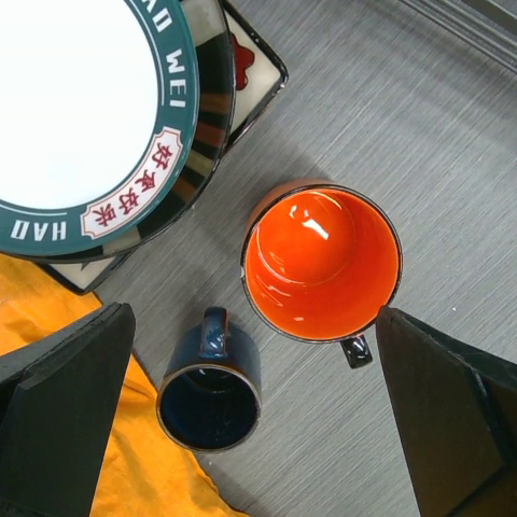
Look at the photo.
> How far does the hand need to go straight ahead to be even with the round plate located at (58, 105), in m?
About 0.16 m along the axis.
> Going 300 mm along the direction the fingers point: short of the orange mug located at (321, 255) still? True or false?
False.
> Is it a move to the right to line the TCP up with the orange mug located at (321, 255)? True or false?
True.
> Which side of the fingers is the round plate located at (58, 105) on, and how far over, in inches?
5 in left, roughly.
